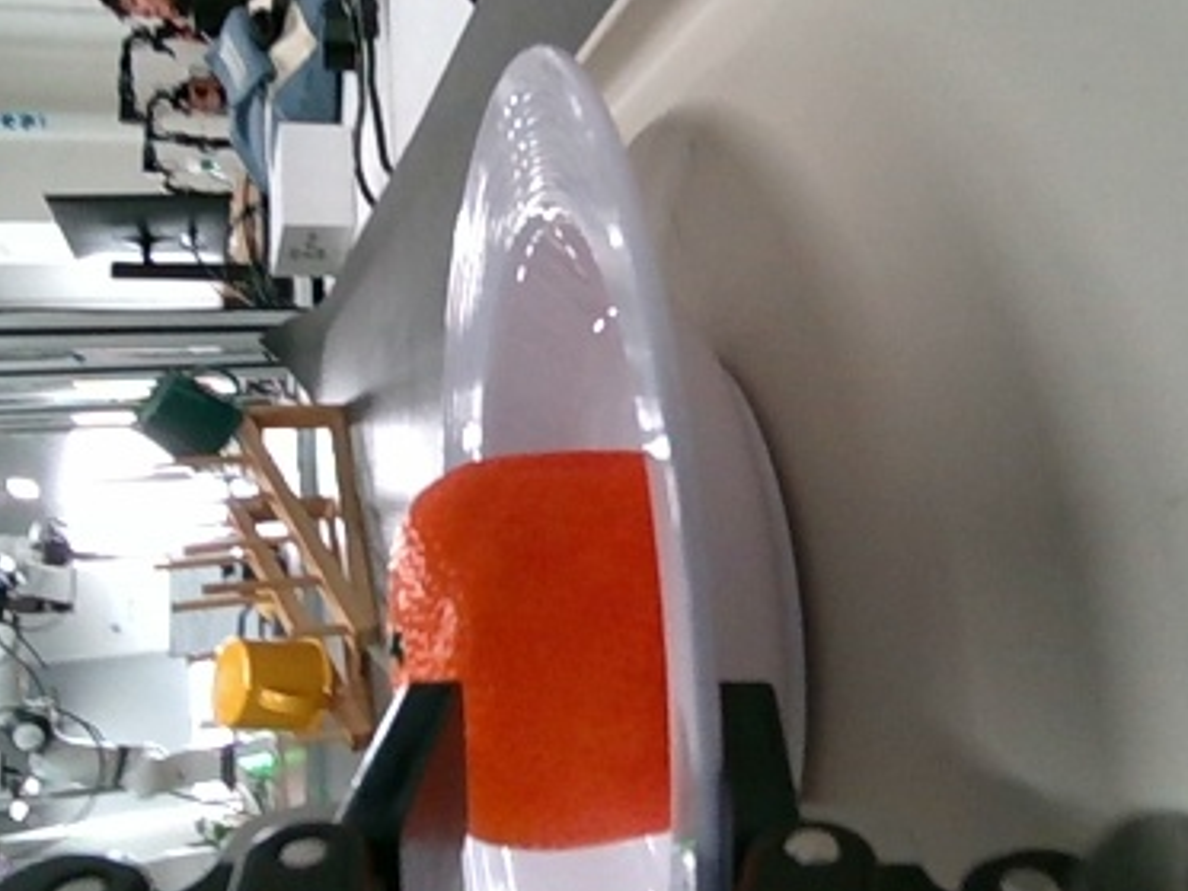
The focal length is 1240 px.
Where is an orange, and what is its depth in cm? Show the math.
Pixel: (525, 557)
Endpoints: (513, 458), (543, 847)
Size in the image = sqrt((543 - 513)**2 + (847 - 458)**2) = 390 px
Physical size ~ 6.2 cm
Distance from the camera = focal length * physical size / size in the image = 1240 * 6.2 / 390 = 19.7 cm
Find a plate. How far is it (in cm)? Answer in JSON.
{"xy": [570, 349], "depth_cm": 27.6}
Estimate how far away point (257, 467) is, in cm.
102.8
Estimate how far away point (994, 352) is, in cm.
14.9
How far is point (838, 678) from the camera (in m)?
0.189
